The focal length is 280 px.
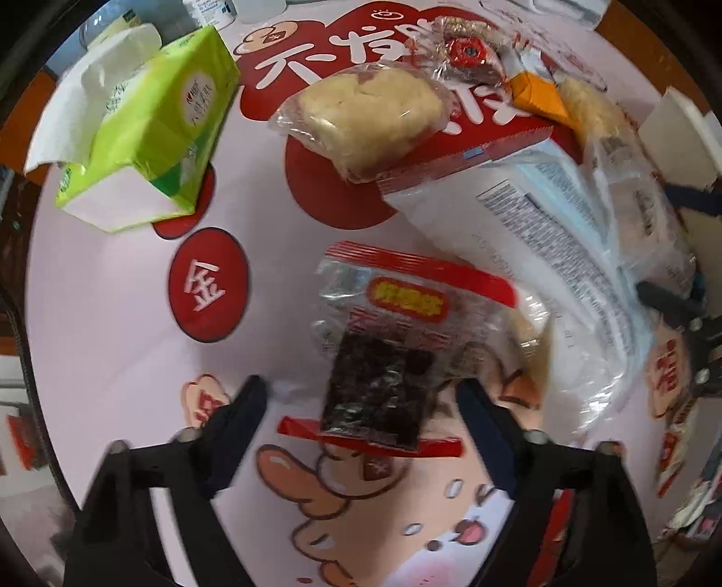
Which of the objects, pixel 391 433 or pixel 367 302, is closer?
pixel 391 433

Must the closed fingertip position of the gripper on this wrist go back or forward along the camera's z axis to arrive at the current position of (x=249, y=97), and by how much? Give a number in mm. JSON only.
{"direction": "forward", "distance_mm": 19}

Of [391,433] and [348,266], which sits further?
[348,266]

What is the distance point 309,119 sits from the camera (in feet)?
0.357

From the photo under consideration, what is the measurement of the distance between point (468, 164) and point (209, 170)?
14.9cm

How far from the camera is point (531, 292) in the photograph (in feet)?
0.292

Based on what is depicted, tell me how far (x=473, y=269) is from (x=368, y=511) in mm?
123

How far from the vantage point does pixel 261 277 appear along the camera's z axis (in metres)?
0.129

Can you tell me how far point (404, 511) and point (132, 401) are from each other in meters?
0.171

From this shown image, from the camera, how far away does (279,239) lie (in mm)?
131

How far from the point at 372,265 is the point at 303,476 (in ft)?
0.346

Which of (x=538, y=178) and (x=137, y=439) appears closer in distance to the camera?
(x=538, y=178)

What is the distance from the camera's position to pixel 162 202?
0.116 m

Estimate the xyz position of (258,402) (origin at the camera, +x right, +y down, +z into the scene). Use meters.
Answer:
(-0.040, 0.038, 0.100)

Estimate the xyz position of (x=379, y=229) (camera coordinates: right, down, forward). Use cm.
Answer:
(1.0, -3.7, 12.9)

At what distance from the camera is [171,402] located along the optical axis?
0.123 meters

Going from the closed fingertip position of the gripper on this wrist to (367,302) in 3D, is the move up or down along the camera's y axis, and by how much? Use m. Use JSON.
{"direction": "up", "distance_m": 0.036}

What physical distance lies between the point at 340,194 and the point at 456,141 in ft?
0.257

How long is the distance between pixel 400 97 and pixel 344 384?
13.7cm

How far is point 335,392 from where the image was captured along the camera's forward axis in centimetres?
10.0

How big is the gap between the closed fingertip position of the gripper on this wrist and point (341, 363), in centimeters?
3.0

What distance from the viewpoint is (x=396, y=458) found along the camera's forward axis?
114mm

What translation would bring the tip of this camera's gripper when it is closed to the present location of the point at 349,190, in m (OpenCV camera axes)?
(-0.005, -0.094, 0.002)

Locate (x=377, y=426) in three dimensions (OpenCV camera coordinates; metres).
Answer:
(0.007, 0.044, 0.094)

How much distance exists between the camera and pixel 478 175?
105 millimetres
